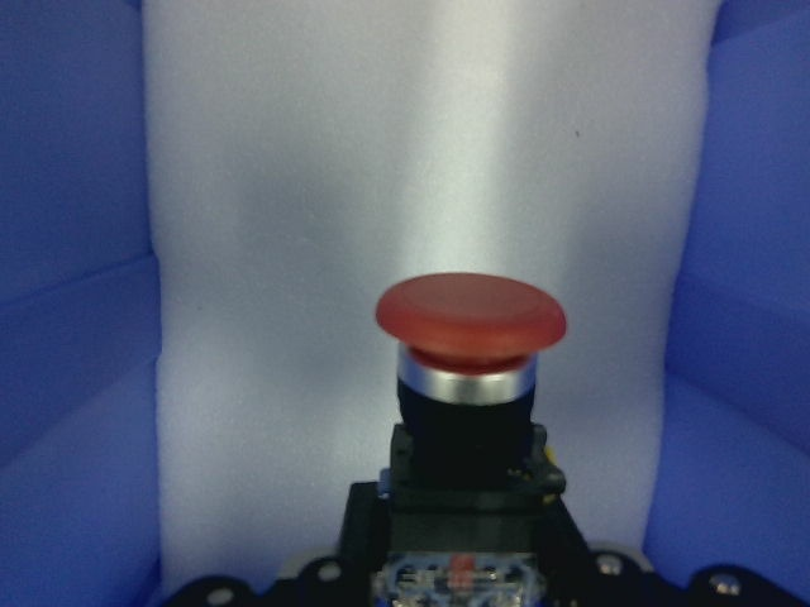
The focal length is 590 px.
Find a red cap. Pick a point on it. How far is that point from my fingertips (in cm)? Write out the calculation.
Where the fingertips would meet: at (450, 515), depth: about 16.0 cm
Red cap: at (479, 323), depth: about 11.9 cm
Forward = object depth - fingertip depth = 11.9 - 16.0 = -4.1 cm
Right of the fingertips: about 0.3 cm
Down from the fingertips: about -5.4 cm
Straight-line distance = sqrt(forward^2 + right^2 + down^2) = sqrt((-4.1)^2 + 0.3^2 + (-5.4)^2) = 6.8 cm
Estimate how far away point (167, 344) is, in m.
0.193
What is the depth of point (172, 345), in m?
0.193
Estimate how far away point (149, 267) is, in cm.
18.2
